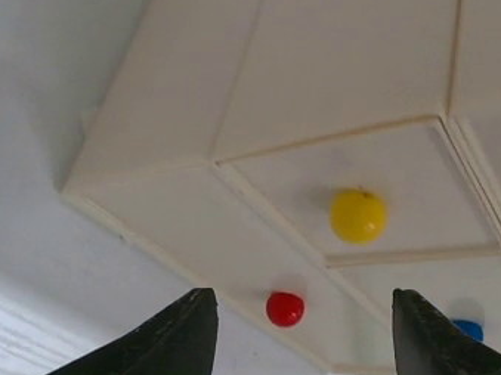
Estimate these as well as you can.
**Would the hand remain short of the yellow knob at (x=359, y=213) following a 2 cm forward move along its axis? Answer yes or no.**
Yes.

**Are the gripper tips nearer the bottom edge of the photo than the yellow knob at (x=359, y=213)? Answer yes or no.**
Yes.

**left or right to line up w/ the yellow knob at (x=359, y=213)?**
right

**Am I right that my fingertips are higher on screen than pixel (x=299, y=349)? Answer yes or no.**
Yes.

